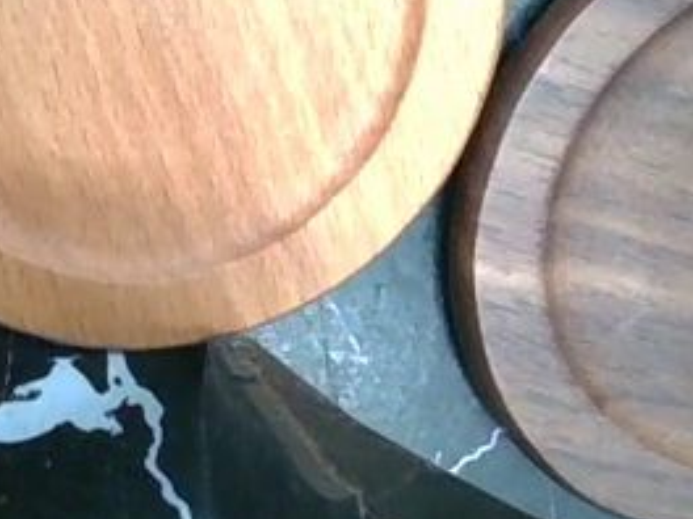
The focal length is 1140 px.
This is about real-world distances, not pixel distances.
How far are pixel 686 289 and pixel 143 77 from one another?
0.079 meters

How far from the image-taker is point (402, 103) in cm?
14.8

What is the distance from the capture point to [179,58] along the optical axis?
0.459 feet

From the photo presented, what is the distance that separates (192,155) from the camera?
14.3 centimetres

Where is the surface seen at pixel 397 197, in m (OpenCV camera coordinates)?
(0.006, -0.008, 0.151)

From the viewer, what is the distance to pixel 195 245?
146mm

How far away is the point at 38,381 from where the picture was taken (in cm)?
15.0

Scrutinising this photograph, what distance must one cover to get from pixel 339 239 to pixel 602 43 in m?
0.041

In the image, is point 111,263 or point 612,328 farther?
point 612,328

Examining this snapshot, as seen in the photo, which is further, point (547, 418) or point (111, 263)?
point (547, 418)

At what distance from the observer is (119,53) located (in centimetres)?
13.7

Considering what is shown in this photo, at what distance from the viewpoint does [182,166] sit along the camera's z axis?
14.3 centimetres

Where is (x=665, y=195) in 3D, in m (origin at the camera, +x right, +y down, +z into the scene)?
(0.040, -0.009, 0.163)

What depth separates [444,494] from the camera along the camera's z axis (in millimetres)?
97

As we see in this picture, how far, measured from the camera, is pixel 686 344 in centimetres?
17.0

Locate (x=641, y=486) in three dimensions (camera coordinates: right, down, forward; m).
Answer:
(0.039, 0.031, 0.173)

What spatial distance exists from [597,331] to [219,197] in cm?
5.5

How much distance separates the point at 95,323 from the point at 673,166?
78 mm

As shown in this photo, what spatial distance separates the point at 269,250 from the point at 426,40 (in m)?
0.032
